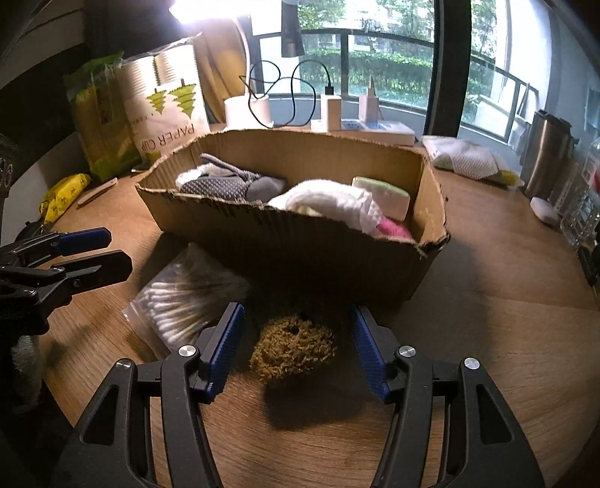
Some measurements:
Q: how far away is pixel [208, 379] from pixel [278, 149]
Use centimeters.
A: About 23.5 cm
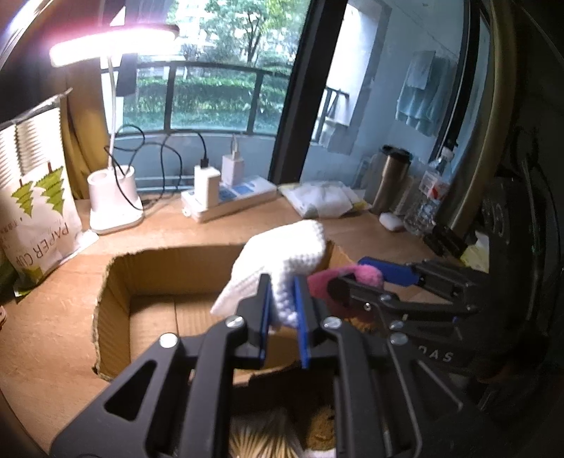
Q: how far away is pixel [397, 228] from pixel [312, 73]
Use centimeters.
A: About 41.9 cm
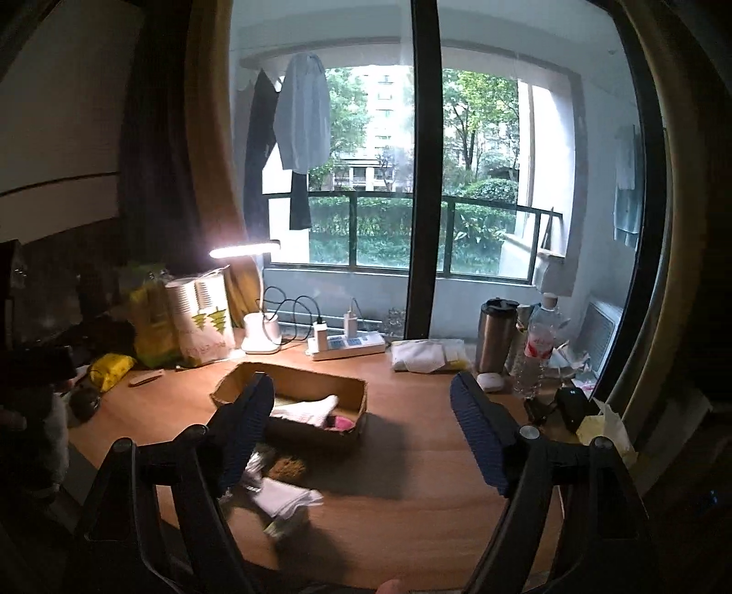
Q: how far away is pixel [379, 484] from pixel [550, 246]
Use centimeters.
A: About 245.3 cm
